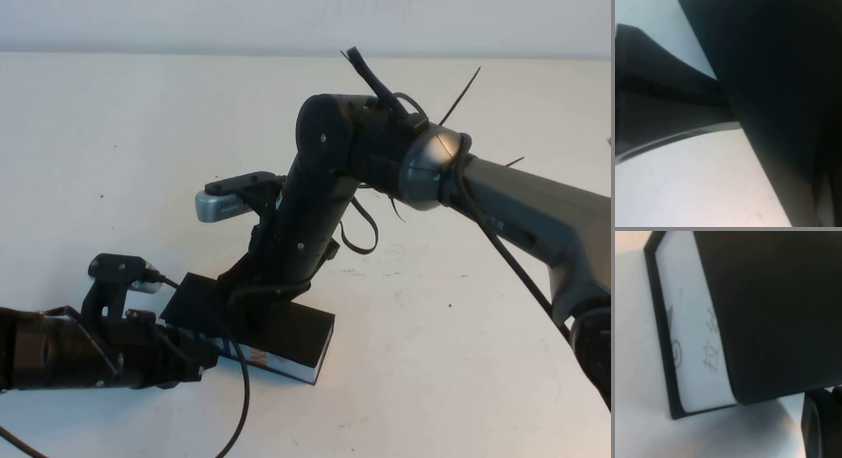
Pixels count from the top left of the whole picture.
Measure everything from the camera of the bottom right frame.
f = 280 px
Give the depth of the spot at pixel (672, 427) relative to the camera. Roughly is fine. About 108 millimeters
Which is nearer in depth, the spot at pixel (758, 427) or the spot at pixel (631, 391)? The spot at pixel (631, 391)
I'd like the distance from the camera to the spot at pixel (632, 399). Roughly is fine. About 104 millimeters
